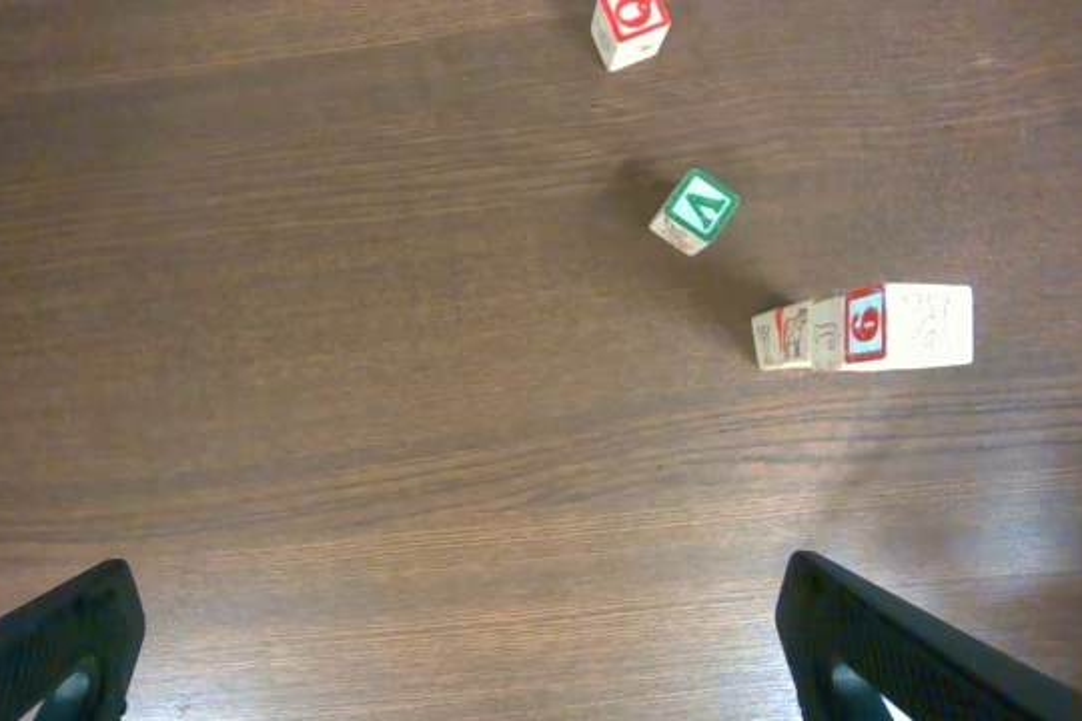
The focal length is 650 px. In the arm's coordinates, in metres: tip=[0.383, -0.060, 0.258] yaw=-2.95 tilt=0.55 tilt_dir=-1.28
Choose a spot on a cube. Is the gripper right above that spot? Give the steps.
Cube: at (626, 39)
Spot straight below the gripper: (491, 466)
Gap right in the picture ≈ 0.070 m
Gap up in the picture ≈ 0.227 m
Picture right, in the arm's axes = (cos(yaw), sin(yaw)) = (cos(-2.95), sin(-2.95)) = (-0.982, -0.190)
Picture up, in the arm's axes = (-sin(yaw), cos(yaw)) = (0.190, -0.982)
Move = gap right · picture right + gap up · picture up = 0.070 · (-0.982, -0.190) + 0.227 · (0.190, -0.982) = (-0.026, -0.236) m
Goal = tip + move = (0.383, -0.060) + (-0.026, -0.236) = (0.357, -0.296) m
Distance to move = √((-0.026)² + (-0.236)²) = 0.237 m
Lined up (within 0.02 m)? 0.237 ≥ 0.02, so no
